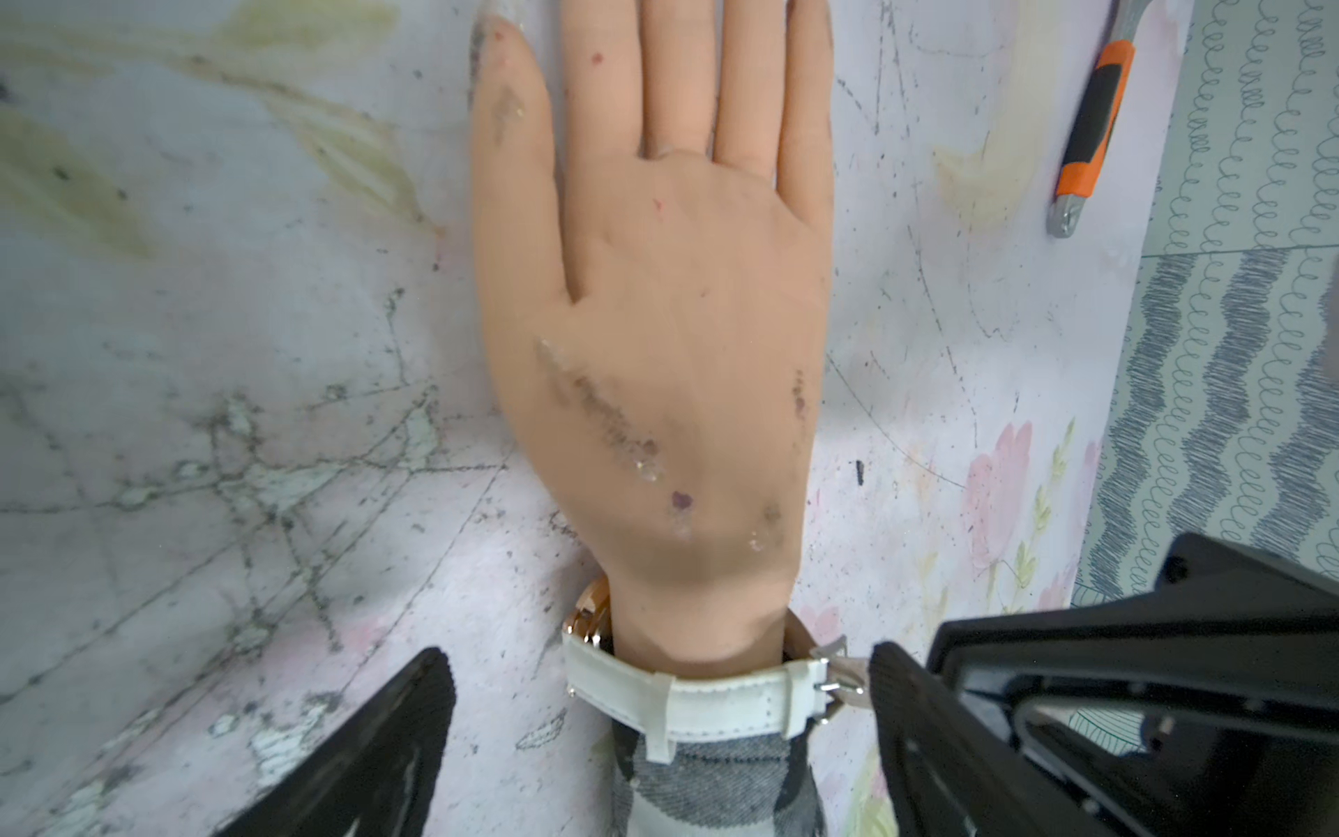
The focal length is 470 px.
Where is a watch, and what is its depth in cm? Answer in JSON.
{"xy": [769, 702], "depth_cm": 11.6}
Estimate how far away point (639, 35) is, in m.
0.111
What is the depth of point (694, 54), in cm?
11.2
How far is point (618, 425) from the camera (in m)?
0.099
